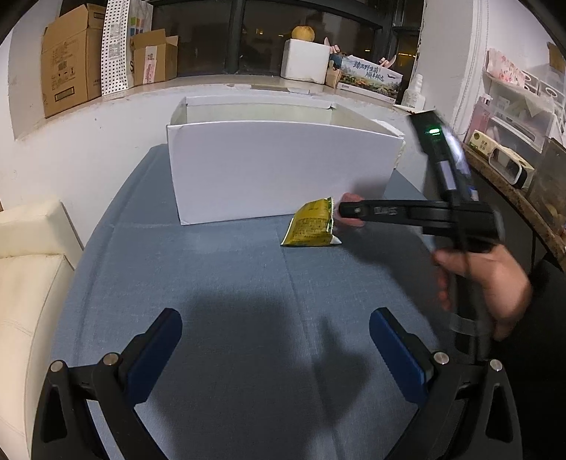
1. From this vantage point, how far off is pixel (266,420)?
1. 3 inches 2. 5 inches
2
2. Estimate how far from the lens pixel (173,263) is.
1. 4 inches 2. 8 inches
2
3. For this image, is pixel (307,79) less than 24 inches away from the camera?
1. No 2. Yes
1
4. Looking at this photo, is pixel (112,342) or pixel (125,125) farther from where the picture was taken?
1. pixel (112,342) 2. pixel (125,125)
2
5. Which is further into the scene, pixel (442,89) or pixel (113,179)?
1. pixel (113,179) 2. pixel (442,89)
2
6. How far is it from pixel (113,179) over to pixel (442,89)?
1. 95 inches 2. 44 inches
2
